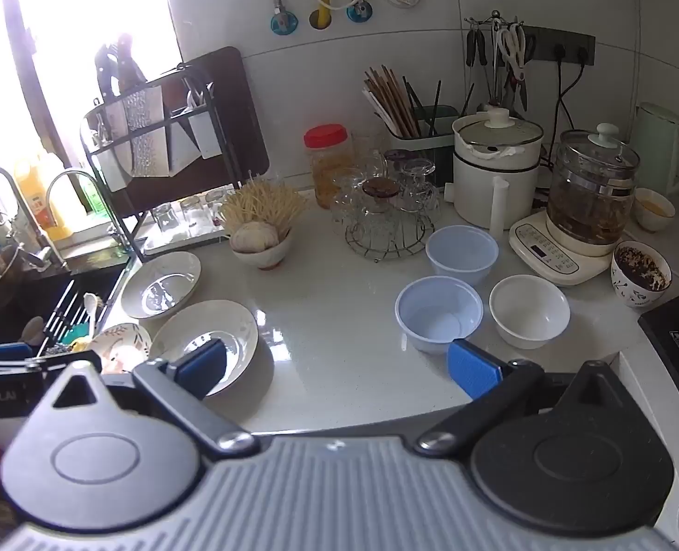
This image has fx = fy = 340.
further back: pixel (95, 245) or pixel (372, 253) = Pixel (95, 245)
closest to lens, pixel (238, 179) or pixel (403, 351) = Pixel (403, 351)
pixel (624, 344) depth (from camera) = 38 cm
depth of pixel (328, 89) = 67 cm
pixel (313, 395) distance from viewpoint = 43 cm
